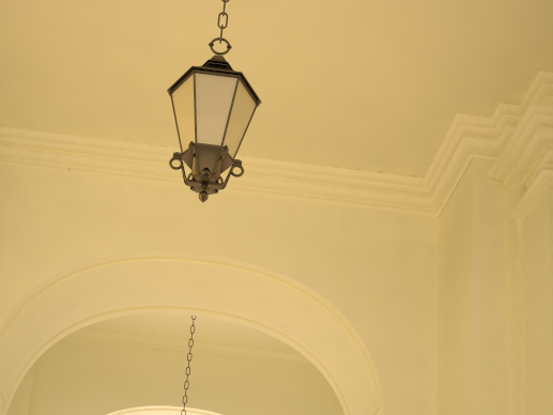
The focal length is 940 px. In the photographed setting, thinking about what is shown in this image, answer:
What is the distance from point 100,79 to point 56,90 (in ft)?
1.47

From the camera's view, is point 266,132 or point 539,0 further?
point 266,132

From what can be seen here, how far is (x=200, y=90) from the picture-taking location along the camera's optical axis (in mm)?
5053

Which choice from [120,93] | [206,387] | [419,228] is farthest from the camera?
[206,387]

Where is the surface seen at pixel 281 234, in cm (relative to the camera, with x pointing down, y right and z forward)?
(26, 5, 899)

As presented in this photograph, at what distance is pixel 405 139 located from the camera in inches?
344

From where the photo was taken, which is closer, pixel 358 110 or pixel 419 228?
pixel 358 110

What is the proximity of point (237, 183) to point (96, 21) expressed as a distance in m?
2.11

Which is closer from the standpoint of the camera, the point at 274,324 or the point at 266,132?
the point at 266,132

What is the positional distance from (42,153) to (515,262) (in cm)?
440

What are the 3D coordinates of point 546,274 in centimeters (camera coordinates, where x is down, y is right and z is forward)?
(50, 201, 715)

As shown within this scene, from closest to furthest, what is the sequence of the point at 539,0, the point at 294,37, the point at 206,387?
the point at 539,0 → the point at 294,37 → the point at 206,387

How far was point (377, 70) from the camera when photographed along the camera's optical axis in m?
7.98

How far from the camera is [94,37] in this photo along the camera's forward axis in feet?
25.8

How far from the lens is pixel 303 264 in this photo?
8856 mm

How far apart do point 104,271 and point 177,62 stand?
82.5 inches

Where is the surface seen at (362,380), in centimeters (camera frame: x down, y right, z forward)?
(162, 82, 885)

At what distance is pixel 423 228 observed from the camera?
9.21 m

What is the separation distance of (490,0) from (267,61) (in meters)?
1.77

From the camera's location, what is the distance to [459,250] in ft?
27.5

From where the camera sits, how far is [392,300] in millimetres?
8784

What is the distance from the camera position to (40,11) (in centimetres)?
764

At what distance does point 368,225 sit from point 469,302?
1.62 meters
